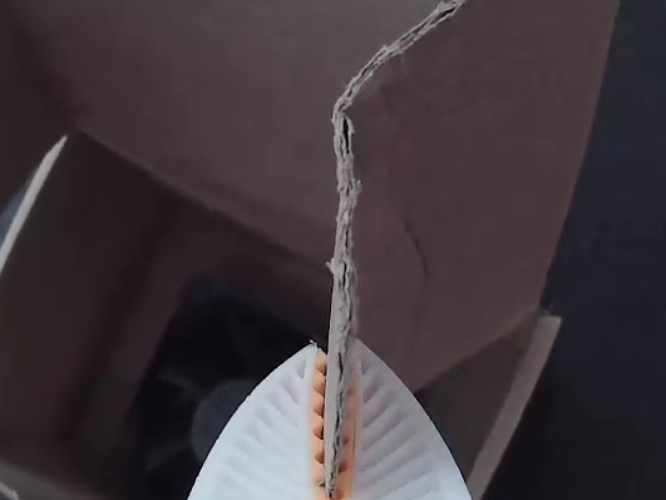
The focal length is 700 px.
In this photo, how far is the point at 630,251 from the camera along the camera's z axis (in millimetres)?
256

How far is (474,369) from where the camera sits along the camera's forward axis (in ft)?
0.843

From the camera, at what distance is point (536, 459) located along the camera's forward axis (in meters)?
0.245

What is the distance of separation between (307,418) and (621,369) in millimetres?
165

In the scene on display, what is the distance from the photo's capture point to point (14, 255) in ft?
0.729

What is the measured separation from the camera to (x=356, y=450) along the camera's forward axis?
0.396ft

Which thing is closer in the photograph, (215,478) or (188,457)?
(215,478)

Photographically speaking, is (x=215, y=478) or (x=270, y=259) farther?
(x=270, y=259)

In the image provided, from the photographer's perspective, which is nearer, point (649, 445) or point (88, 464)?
point (649, 445)

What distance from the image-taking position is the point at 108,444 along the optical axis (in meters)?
0.287

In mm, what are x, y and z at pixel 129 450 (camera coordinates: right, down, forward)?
(-83, 82, 261)

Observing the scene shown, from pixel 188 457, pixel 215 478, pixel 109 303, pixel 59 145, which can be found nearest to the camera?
pixel 215 478

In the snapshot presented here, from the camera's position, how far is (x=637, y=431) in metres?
0.237

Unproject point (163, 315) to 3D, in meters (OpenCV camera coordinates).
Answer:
(-0.074, 0.029, 0.297)

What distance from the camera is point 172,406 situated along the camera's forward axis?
0.851 ft

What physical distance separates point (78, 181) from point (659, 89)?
245mm

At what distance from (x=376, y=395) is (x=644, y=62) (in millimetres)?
224

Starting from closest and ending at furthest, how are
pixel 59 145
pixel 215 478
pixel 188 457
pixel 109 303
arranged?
pixel 215 478 < pixel 59 145 < pixel 188 457 < pixel 109 303

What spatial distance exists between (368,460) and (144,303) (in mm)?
203

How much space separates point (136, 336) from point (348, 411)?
191 millimetres

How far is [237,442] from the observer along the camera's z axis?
123 millimetres

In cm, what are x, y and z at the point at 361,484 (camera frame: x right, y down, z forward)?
(0.5, 4.0, 11.3)

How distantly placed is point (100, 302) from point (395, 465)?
0.197 metres
